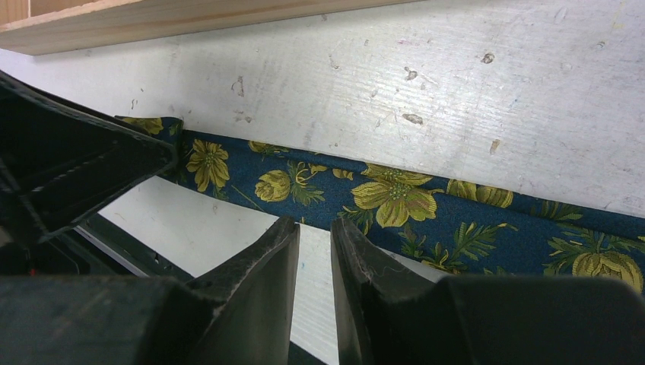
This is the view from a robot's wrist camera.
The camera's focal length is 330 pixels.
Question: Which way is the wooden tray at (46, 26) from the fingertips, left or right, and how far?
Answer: 210 millimetres to the left

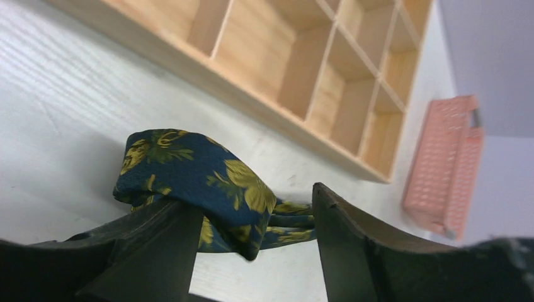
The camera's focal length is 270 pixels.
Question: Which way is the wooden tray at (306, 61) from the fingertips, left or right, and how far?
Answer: 45 millimetres to the right

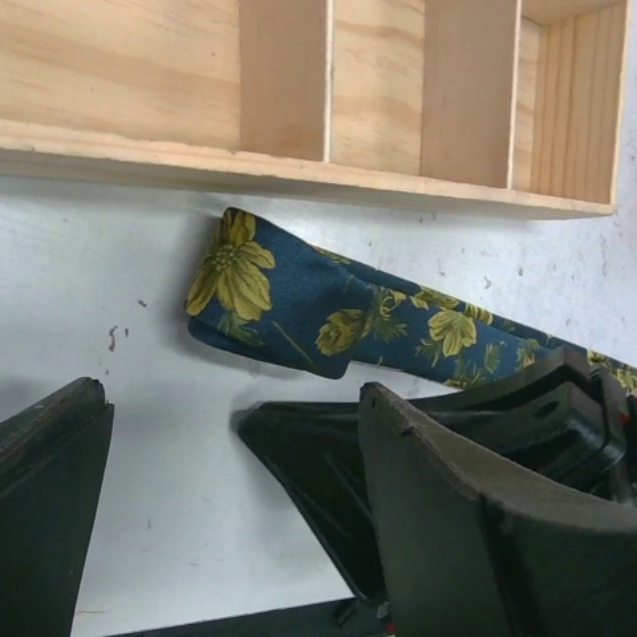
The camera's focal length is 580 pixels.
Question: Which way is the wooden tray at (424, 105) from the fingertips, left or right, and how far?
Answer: 87 millimetres to the right

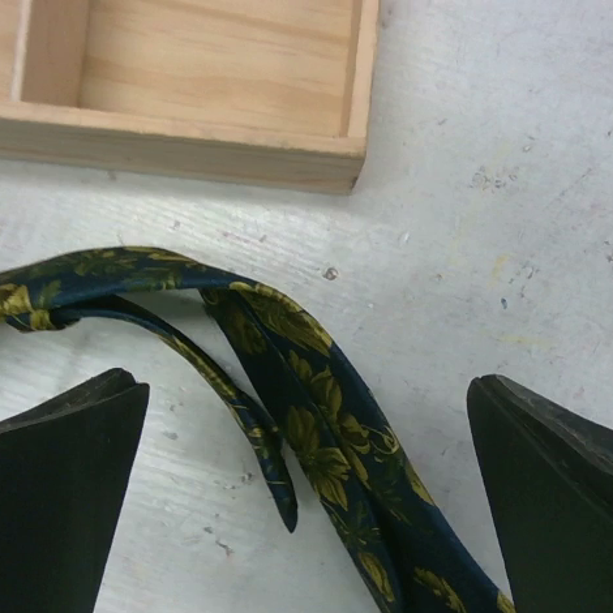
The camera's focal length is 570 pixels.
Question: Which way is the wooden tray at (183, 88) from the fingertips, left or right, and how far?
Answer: 49 millimetres to the left

